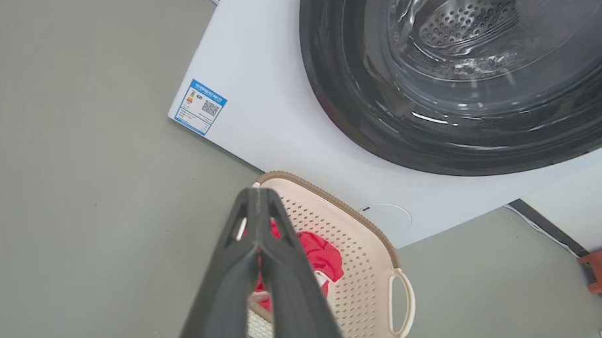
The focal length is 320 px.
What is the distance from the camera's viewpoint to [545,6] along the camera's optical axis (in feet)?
1.33

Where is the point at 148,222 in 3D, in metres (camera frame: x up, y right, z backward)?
(-0.088, -0.249, -0.503)

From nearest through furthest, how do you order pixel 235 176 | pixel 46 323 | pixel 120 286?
1. pixel 46 323
2. pixel 120 286
3. pixel 235 176

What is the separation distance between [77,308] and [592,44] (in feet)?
2.44

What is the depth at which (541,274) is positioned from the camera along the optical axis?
117.6cm

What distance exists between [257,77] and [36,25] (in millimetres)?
482

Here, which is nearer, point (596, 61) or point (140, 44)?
point (596, 61)

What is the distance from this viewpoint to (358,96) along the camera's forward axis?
0.48 meters

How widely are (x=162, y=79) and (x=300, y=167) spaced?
36.1cm

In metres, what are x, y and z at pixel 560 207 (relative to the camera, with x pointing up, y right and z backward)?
(-0.140, 0.954, -1.269)

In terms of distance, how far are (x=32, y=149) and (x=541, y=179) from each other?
2.720ft

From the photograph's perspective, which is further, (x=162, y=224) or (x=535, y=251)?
(x=535, y=251)

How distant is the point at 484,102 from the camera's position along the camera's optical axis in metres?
0.50

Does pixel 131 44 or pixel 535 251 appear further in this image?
pixel 535 251

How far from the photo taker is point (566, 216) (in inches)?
51.39

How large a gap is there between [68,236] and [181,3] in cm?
71.1

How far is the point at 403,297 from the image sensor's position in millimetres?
770

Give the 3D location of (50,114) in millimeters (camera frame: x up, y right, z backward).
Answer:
(92, -426, -490)

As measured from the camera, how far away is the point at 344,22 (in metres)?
0.41

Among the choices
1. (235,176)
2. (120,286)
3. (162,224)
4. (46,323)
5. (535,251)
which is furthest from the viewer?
(535,251)

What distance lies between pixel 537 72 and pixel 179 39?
2.395 ft

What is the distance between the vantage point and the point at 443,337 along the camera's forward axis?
75.7 cm

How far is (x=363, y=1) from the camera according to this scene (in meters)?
0.40
